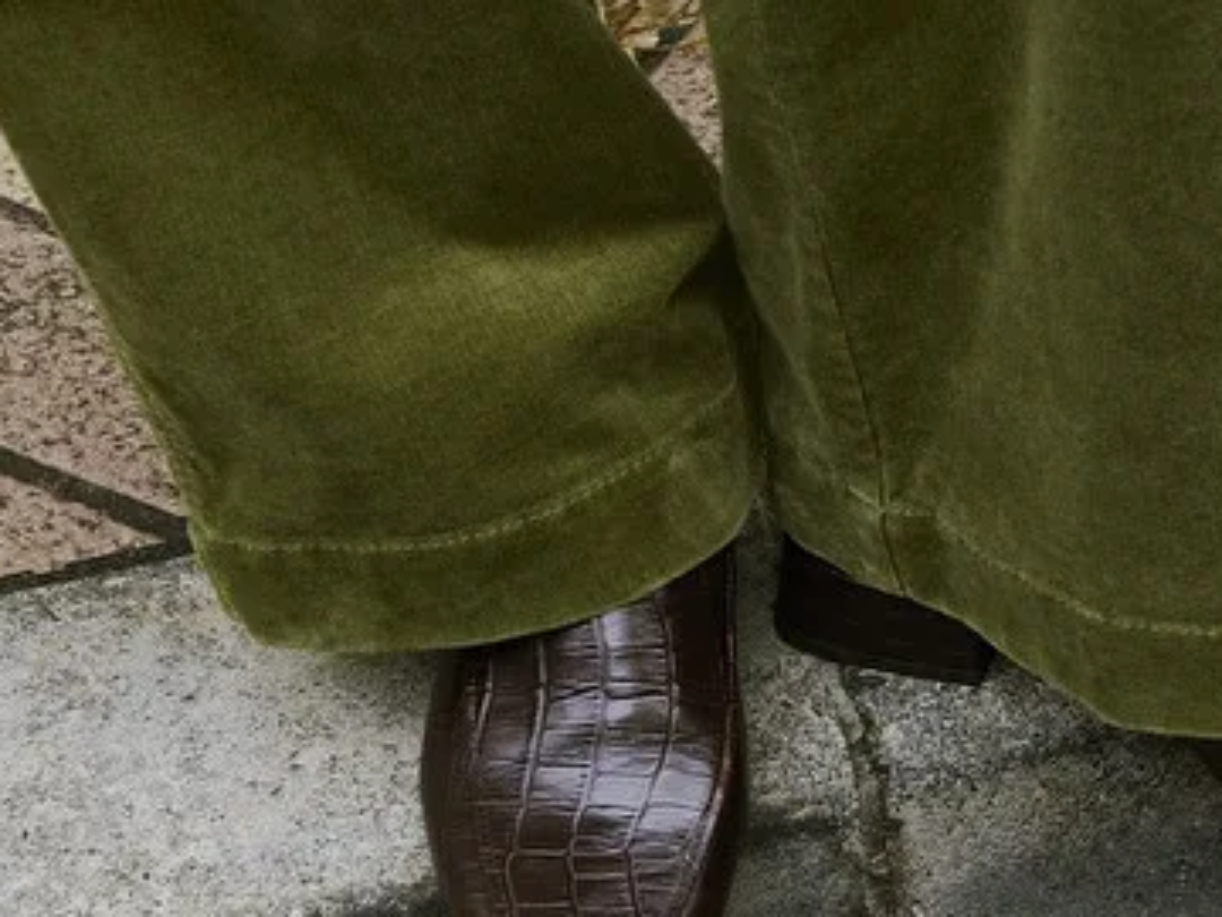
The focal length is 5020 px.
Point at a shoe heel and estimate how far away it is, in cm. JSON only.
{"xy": [870, 626], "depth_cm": 144.5}
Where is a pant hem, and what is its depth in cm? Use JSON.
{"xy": [1101, 633], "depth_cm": 134.4}
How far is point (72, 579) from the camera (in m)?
1.527
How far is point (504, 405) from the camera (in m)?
1.361
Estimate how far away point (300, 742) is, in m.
1.454
